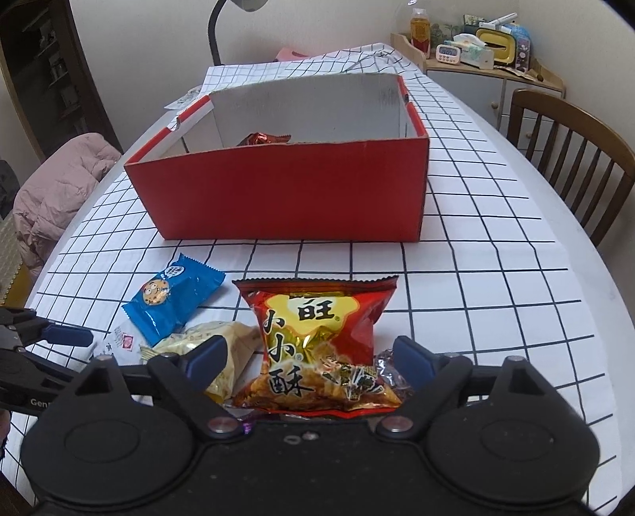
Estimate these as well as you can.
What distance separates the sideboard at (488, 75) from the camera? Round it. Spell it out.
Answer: Sixty-five centimetres.
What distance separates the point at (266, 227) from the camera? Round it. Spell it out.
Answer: Twenty-eight centimetres.
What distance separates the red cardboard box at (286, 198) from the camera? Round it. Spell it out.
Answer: Twenty-four centimetres.
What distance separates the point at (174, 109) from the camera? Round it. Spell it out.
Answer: Seventy-five centimetres.
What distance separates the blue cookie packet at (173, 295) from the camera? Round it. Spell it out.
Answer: Twenty-three centimetres.
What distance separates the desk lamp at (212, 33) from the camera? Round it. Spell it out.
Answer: Sixty-nine centimetres.
